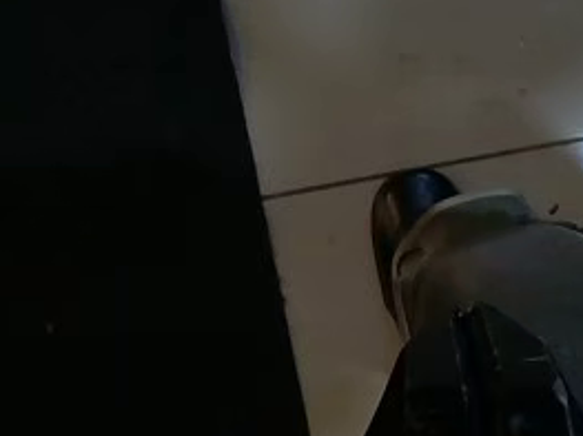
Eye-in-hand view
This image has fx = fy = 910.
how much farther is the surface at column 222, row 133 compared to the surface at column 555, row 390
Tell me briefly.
That's about 566mm.
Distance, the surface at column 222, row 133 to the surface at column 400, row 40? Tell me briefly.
It's about 143mm.
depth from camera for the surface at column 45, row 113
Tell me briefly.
That's 647mm.
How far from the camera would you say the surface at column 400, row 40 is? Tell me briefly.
It's roughly 648mm from the lens.
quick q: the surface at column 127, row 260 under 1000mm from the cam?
Yes
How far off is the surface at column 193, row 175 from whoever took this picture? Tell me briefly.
Around 652mm.
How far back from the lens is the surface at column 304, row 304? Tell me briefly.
Approximately 660mm.
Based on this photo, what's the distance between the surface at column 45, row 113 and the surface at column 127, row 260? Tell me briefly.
Looks like 115mm.
